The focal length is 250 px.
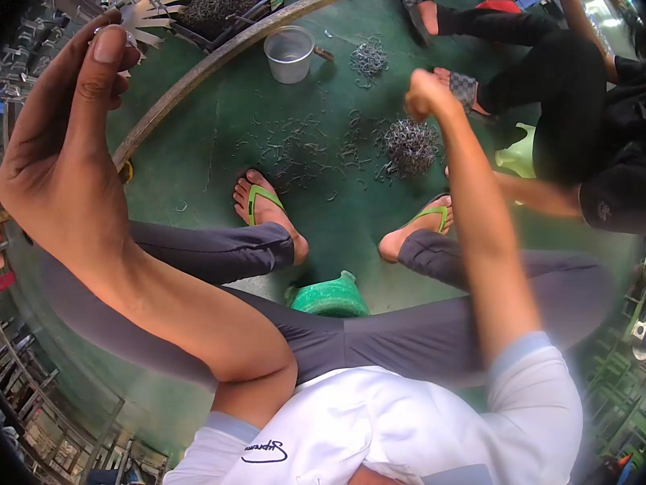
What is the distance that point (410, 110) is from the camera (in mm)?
384

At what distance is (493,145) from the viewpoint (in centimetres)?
62.0

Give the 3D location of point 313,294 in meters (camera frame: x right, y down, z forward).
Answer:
(-0.021, 0.116, 0.548)

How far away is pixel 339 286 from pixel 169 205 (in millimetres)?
499

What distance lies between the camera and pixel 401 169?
61.6 cm

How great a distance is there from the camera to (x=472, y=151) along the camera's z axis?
11.05 inches

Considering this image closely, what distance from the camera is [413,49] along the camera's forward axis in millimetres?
527

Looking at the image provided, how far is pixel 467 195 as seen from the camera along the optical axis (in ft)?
0.959

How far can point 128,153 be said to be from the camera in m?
0.404

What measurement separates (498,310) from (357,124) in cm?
52.8

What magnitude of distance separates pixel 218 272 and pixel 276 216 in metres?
0.200

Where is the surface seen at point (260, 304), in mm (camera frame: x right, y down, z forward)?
(-102, 99, 384)

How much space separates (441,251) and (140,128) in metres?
0.694

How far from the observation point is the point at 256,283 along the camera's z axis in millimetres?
641

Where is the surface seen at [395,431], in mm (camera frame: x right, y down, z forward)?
(63, 170, 169)

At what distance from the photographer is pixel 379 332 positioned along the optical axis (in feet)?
1.217
